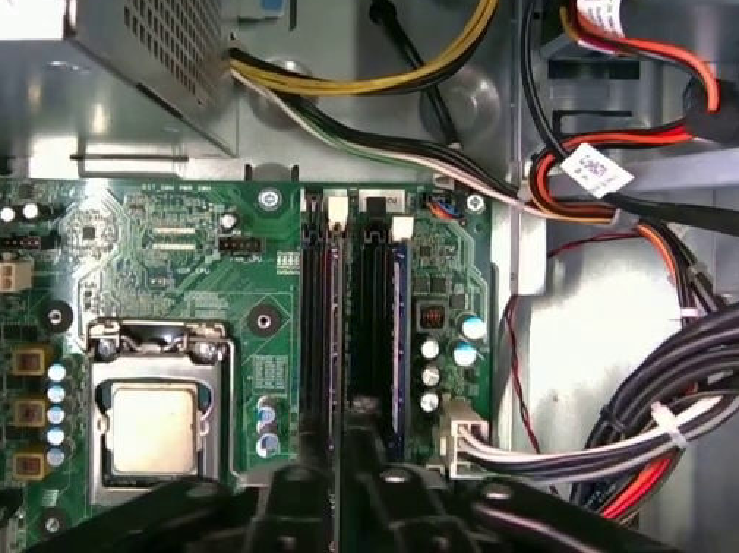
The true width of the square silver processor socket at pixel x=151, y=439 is 3.1cm.
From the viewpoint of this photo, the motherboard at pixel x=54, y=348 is 20.6cm away.
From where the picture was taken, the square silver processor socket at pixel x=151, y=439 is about 20.1cm away.
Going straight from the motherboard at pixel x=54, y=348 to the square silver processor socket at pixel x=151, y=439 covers 4.7cm.
